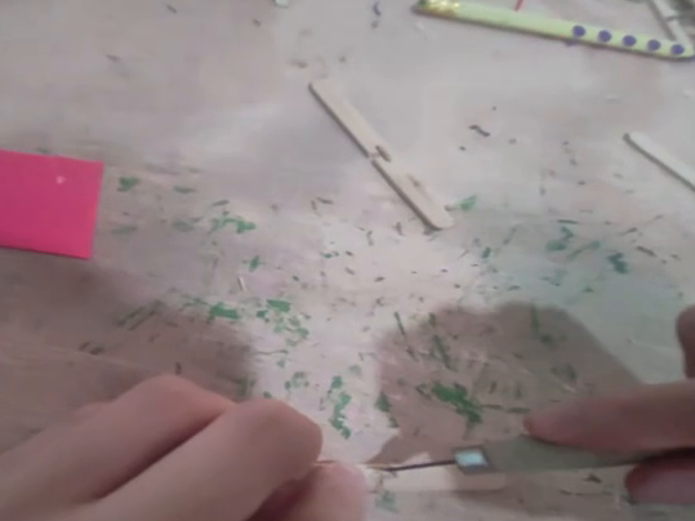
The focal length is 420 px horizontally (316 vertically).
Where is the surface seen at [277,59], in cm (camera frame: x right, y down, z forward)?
(-3.0, -10.4, 18.5)

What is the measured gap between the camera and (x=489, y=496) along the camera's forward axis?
135 millimetres

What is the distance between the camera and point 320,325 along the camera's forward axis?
5.45 inches

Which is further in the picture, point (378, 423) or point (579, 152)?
point (579, 152)

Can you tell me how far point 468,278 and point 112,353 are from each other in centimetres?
13.1

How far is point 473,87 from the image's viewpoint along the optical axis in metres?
0.22

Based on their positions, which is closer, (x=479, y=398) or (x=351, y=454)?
(x=351, y=454)

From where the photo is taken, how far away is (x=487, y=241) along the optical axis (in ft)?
0.61

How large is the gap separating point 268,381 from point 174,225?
0.07 m

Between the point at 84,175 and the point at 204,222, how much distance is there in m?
0.04

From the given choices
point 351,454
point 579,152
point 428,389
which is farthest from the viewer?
point 579,152

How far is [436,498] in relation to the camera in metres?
0.13

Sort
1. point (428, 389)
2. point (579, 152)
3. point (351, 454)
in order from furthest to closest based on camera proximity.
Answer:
point (579, 152), point (428, 389), point (351, 454)

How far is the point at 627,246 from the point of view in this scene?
21.7cm

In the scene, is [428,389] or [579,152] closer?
[428,389]

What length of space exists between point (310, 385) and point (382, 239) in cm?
7.6

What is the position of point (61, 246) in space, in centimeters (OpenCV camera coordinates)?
(-8.5, -0.8, 11.2)

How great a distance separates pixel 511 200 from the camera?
0.661 feet

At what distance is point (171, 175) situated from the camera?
0.461ft

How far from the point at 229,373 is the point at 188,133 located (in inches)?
4.39

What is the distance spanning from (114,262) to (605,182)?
0.696ft

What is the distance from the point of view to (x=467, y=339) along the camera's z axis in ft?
0.53

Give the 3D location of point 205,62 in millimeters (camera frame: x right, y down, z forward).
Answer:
(-55, -99, 169)
